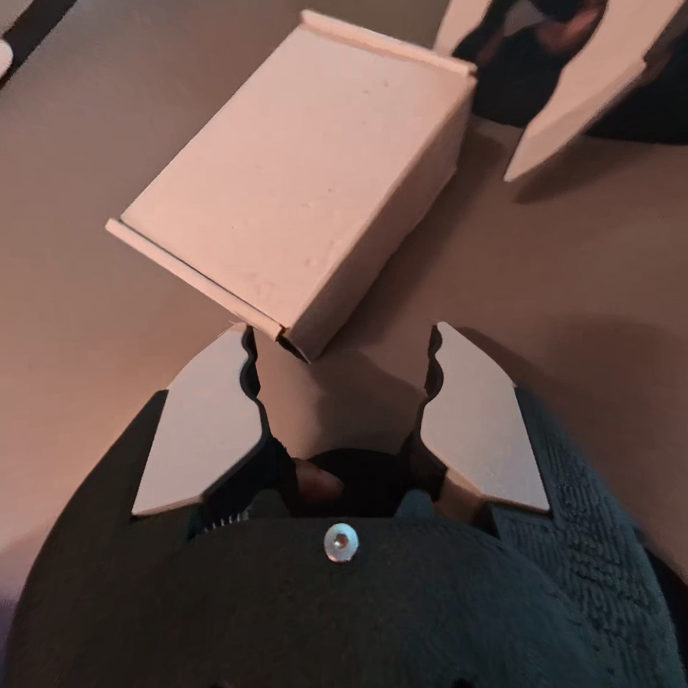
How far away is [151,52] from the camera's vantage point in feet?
0.799

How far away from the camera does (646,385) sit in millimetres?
143

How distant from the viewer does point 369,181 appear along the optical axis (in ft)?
0.410

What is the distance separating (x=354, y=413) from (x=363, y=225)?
0.093 m

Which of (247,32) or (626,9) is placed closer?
(626,9)

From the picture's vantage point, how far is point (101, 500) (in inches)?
2.34

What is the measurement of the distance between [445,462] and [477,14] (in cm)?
20.1

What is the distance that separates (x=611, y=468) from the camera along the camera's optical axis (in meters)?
0.136

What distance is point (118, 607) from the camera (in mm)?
43

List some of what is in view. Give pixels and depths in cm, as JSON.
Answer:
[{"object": "tan table", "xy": [93, 297], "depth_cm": 18.7}, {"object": "white cardboard mailer box", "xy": [301, 186], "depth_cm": 12.8}]

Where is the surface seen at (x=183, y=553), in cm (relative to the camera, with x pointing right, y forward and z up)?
(-2.7, 4.8, -3.5)

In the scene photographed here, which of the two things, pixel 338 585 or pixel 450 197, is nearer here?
pixel 338 585

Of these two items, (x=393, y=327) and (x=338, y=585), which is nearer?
(x=338, y=585)

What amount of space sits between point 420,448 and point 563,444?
0.113 feet

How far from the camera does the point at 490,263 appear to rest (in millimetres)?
168

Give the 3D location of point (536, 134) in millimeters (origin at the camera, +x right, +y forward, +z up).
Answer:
(89, 133, 97)

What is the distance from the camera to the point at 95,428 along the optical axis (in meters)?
0.165

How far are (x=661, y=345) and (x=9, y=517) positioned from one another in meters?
0.355
